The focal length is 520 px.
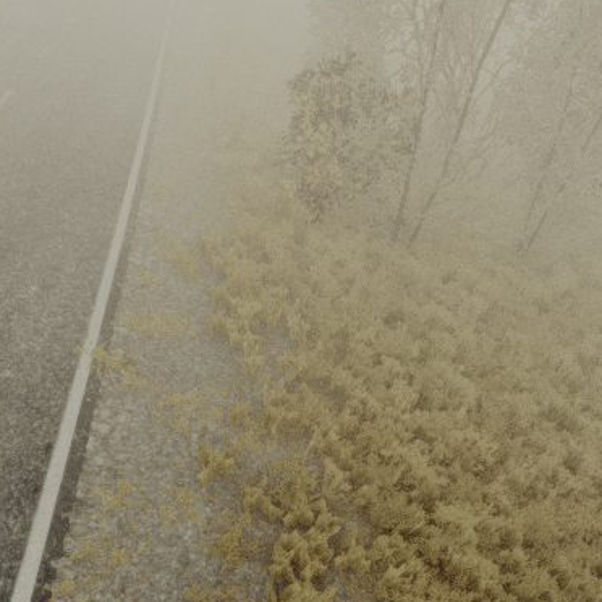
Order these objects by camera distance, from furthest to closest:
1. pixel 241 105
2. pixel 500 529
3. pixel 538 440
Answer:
pixel 241 105 > pixel 538 440 > pixel 500 529

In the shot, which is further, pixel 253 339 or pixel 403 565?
pixel 253 339

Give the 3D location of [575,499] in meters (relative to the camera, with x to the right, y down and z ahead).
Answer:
(4.03, 2.96, 7.59)

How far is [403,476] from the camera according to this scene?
7.13 metres

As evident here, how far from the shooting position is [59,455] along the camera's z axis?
229 inches

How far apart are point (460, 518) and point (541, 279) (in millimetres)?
8173

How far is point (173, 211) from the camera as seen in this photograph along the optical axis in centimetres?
1157

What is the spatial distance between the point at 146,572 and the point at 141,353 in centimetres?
345

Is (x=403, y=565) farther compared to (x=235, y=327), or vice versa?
(x=235, y=327)

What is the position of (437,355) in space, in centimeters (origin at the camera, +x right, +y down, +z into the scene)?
(236, 100, 917)

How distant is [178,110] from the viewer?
1661 cm

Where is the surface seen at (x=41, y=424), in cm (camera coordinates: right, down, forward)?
(-323, 155, 609)

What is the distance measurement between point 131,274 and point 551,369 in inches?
309

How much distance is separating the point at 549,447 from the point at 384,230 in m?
5.98

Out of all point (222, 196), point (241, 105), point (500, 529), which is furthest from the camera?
point (241, 105)

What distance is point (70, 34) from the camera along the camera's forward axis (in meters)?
20.0

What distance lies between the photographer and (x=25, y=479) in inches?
215

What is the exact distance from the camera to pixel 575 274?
12345 mm

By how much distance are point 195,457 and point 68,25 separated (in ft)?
67.9

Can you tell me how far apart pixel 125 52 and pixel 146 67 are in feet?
4.86

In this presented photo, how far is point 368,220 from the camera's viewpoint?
13017 mm

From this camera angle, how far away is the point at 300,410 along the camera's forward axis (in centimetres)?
700
